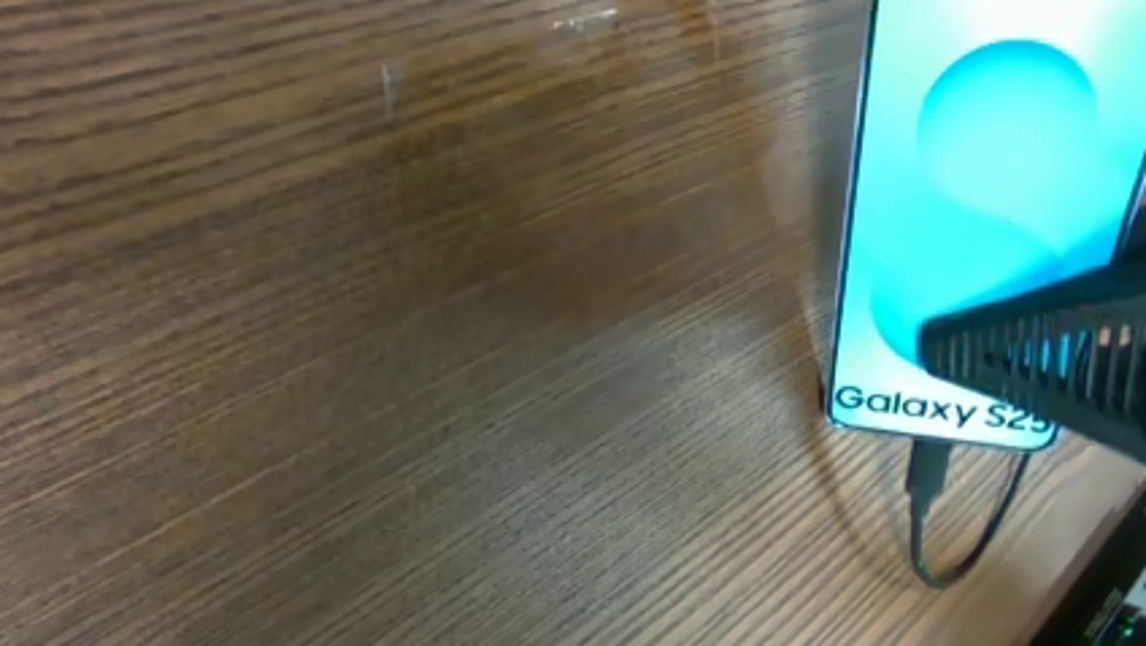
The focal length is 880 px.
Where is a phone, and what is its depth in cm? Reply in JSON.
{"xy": [1028, 168], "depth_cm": 21.1}
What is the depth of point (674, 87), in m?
0.205
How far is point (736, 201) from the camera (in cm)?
22.9
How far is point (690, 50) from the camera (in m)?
0.206
